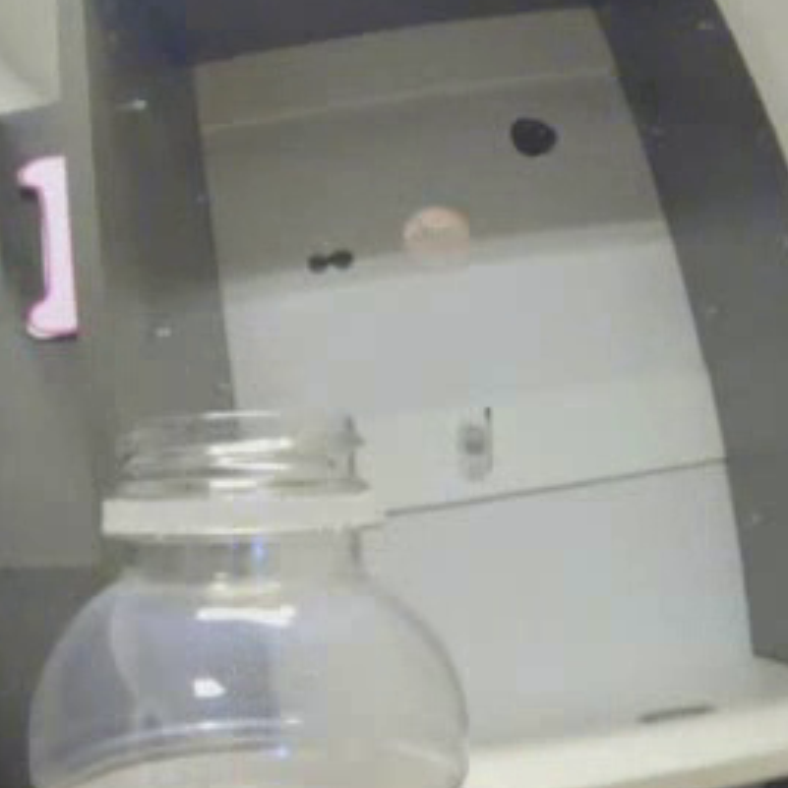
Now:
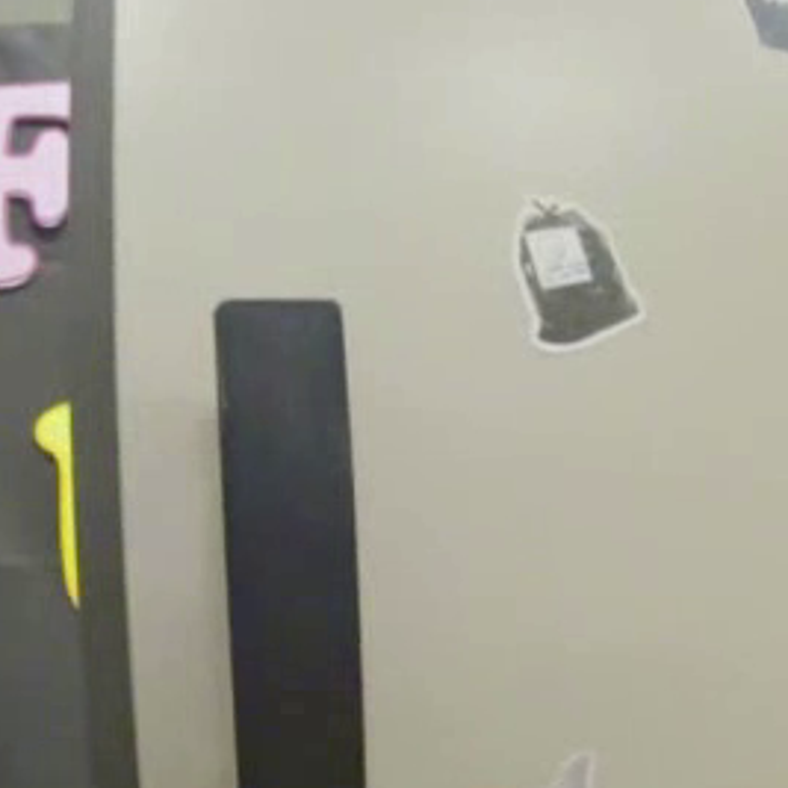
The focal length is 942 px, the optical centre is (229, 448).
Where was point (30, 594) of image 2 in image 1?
hidden
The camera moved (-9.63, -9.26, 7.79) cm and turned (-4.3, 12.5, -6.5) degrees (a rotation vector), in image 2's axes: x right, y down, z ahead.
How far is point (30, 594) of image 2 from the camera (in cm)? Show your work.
Same point in image 1: hidden, so can't triangulate
Depth by eye ~ 96.6 cm
